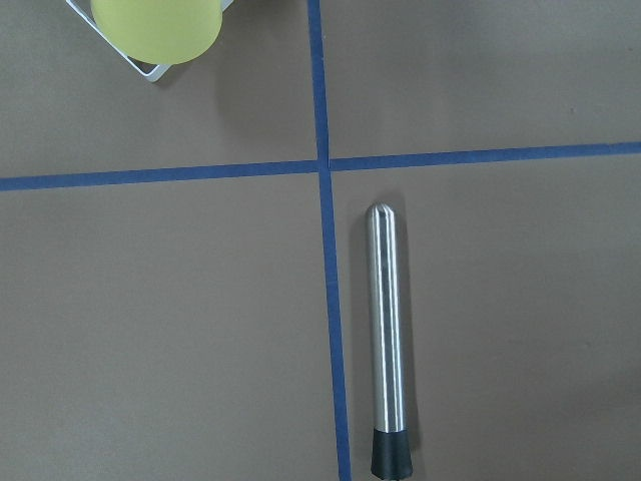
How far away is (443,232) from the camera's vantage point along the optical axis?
0.377 meters

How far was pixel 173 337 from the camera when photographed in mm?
367

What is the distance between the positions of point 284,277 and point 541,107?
249 millimetres

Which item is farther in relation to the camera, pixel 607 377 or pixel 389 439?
pixel 607 377

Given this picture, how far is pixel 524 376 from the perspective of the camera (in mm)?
382

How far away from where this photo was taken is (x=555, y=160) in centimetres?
38.0

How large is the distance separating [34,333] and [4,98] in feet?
0.599

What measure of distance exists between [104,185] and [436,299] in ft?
0.908

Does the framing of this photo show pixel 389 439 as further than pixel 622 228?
No

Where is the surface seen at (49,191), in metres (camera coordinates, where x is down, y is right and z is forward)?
(-0.040, -0.210, 0.360)

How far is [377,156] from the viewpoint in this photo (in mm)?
373

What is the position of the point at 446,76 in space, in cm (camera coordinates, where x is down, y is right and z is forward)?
(-13.4, 10.1, 37.4)

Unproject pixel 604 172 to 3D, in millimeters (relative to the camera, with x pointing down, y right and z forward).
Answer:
(-58, 233, 383)

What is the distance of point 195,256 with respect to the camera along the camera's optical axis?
36.7 cm

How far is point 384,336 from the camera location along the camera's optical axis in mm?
366

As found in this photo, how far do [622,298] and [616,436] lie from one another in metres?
0.116

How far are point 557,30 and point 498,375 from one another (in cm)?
28.5

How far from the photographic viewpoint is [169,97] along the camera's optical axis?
363mm

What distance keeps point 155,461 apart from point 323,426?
0.442 feet

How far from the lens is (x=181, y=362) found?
1.205 feet
